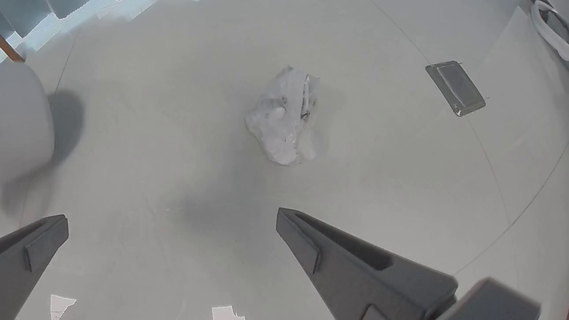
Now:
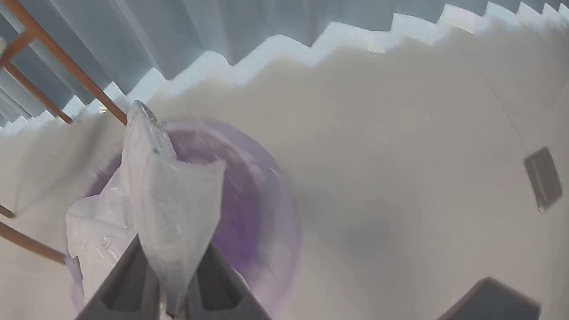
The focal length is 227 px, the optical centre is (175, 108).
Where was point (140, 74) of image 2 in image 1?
[37, 17]
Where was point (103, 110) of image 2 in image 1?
[5, 58]
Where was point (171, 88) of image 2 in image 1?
[64, 26]
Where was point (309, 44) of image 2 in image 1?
out of view
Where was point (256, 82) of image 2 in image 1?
[140, 14]
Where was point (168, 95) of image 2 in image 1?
[61, 33]
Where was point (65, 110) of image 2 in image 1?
out of view
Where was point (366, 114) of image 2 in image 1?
[238, 28]
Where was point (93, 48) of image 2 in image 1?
out of view
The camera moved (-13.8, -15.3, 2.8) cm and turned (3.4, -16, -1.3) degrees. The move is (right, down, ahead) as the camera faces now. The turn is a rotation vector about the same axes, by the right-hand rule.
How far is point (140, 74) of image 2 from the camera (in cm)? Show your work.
In image 1: (37, 17)
Lens distortion: too large to triangulate
Estimated depth ≈ 76.7 cm
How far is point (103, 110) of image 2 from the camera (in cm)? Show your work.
In image 1: (5, 58)
Lens distortion: too large to triangulate
Estimated depth ≈ 82.6 cm
